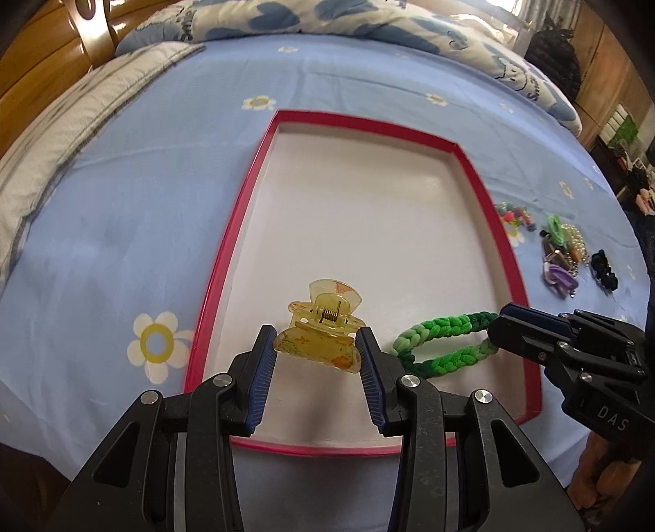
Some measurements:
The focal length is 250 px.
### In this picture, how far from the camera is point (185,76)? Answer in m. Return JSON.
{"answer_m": 0.334}

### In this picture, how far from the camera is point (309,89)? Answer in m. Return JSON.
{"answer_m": 0.307}

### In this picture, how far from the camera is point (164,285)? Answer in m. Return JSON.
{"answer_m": 0.149}

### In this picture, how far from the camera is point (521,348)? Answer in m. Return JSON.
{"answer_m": 0.098}

